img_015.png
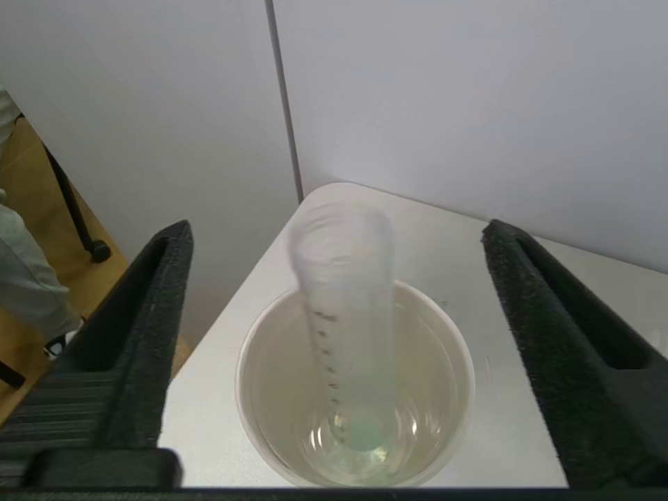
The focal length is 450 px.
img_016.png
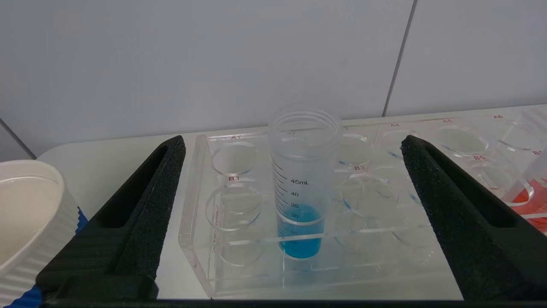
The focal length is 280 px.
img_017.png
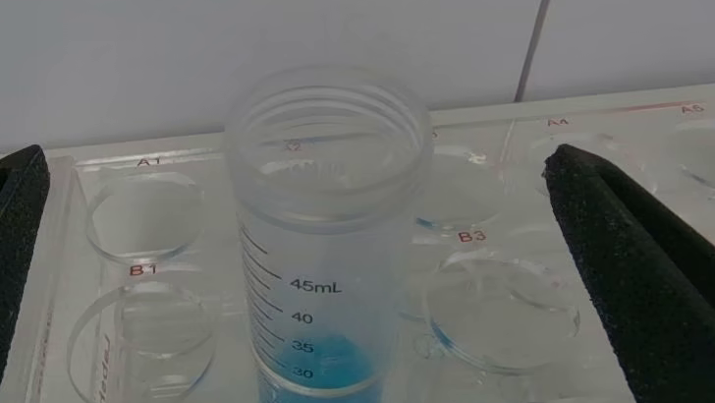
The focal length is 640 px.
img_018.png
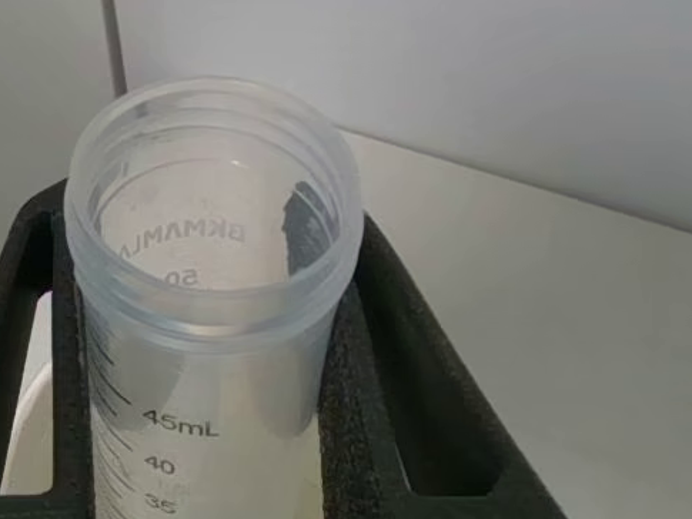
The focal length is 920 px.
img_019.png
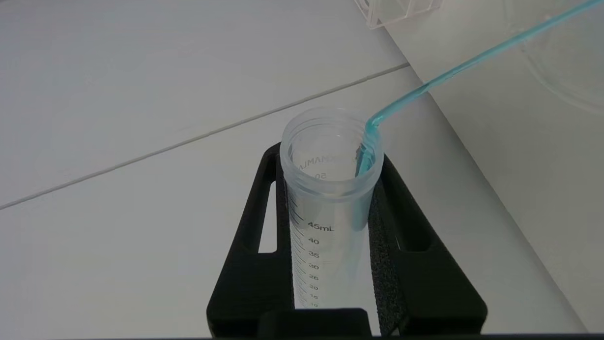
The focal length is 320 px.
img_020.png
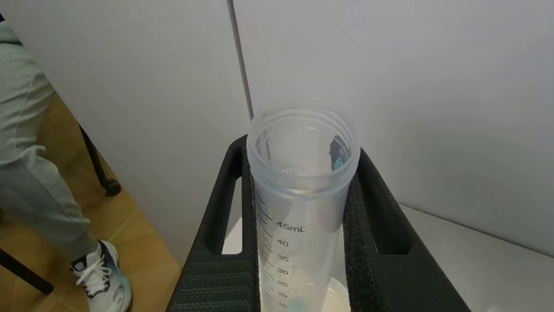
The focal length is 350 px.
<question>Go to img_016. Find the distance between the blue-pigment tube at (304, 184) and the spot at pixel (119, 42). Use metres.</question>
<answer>approximately 0.222 meters</answer>
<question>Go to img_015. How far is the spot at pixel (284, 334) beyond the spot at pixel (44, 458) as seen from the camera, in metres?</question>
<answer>approximately 0.128 meters</answer>
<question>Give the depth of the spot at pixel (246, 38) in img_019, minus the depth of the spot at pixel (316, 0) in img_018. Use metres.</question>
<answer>0.159 meters</answer>
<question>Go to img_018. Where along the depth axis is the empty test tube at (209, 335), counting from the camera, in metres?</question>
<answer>approximately 0.097 meters</answer>
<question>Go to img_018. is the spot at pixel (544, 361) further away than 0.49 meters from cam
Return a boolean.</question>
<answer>false</answer>
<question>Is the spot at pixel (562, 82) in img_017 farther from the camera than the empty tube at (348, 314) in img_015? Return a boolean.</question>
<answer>true</answer>
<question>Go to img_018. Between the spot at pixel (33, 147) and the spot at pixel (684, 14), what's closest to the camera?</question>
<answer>the spot at pixel (684, 14)</answer>
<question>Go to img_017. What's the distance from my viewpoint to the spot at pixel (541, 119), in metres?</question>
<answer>approximately 0.290 meters</answer>
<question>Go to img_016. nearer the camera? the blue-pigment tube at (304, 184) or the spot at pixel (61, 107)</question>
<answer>the blue-pigment tube at (304, 184)</answer>
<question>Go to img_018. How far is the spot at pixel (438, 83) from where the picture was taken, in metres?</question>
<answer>approximately 0.307 meters</answer>
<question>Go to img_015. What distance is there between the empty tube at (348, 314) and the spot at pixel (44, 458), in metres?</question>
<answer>approximately 0.137 meters</answer>
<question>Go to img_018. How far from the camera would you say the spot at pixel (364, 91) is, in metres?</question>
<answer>approximately 0.320 meters</answer>
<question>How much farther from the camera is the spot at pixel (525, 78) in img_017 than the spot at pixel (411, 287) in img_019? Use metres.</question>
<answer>0.244 meters</answer>
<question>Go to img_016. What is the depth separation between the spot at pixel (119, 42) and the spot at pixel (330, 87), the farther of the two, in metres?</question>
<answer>approximately 0.047 meters</answer>
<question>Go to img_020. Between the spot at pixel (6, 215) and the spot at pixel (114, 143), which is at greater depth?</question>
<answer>the spot at pixel (6, 215)</answer>
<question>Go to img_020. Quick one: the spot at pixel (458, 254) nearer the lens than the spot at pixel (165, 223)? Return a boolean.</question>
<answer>true</answer>
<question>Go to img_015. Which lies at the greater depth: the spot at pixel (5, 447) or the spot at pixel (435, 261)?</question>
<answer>the spot at pixel (435, 261)</answer>
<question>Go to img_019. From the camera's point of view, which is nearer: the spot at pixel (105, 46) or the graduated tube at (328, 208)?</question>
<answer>the graduated tube at (328, 208)</answer>
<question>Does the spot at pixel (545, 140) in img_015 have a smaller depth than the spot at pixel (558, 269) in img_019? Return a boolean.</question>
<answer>true</answer>
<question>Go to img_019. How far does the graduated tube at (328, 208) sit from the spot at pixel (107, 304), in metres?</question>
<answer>approximately 0.358 meters</answer>
